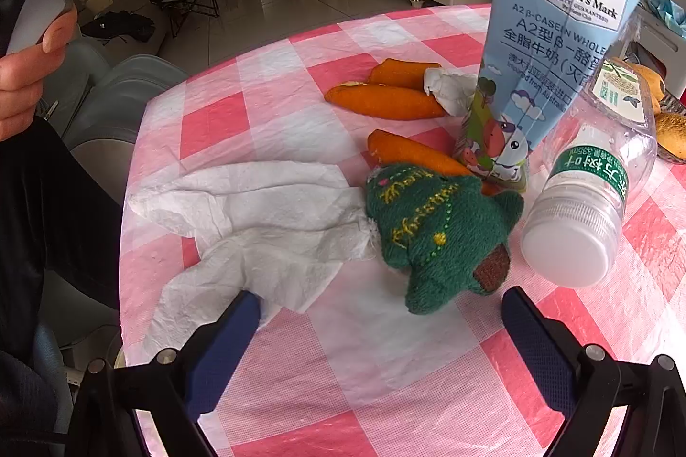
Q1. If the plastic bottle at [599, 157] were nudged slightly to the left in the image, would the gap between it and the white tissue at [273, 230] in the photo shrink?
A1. Yes

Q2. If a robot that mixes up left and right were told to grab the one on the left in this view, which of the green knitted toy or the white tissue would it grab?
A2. The green knitted toy

